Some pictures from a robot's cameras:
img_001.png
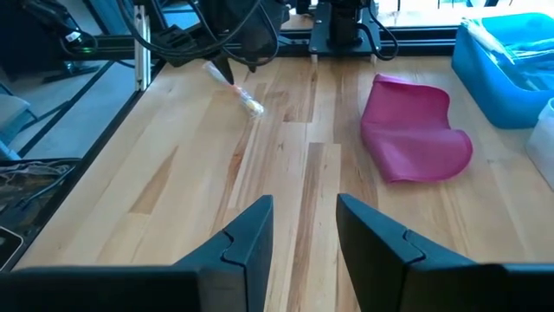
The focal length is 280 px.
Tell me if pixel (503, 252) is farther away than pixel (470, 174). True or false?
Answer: false
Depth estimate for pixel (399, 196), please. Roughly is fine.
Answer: Close to 32 cm.
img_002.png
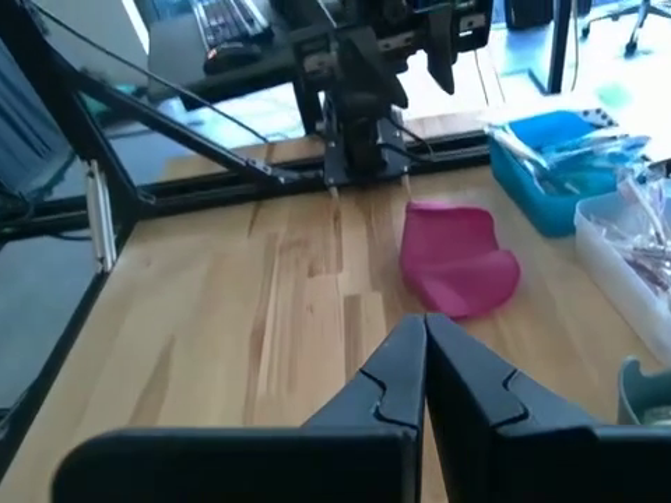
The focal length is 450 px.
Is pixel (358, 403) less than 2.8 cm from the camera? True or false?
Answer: false
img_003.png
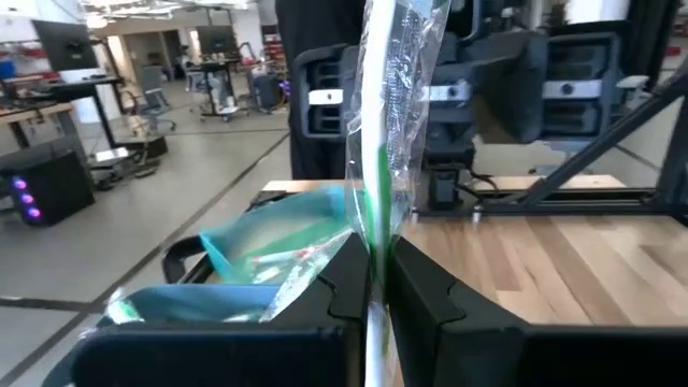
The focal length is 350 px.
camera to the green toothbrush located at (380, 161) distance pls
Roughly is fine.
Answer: Roughly 9 cm.
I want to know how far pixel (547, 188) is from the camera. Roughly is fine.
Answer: 60 cm.
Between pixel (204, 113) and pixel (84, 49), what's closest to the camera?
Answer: Pixel (84, 49) sits closer.
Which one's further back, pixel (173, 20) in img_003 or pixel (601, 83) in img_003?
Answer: Pixel (173, 20) in img_003 sits farther back.
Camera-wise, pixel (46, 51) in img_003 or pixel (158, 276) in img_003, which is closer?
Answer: Pixel (158, 276) in img_003 is the nearer one.
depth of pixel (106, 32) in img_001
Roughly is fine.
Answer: It's about 240 cm away.
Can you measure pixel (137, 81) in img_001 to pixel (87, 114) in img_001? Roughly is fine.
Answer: 168 cm or so.
